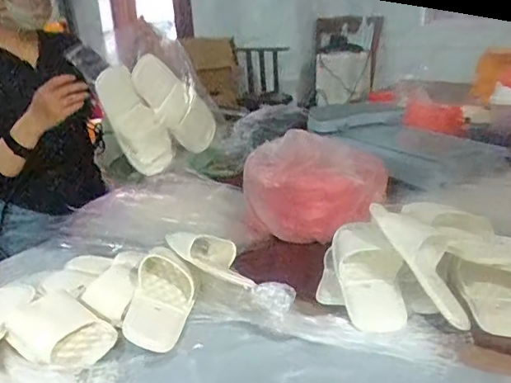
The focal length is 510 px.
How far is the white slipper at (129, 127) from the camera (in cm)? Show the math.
Edge pixels: (102, 71), (163, 170)
True size parallel to the image plane ≈ 28.3 cm
Size in pixels = sqrt((163 - 102)^2 + (170 - 71)^2) = 116 px
Depth = focal length * true size / size in pixels = 510 * 28.3 / 116 = 124.4 cm
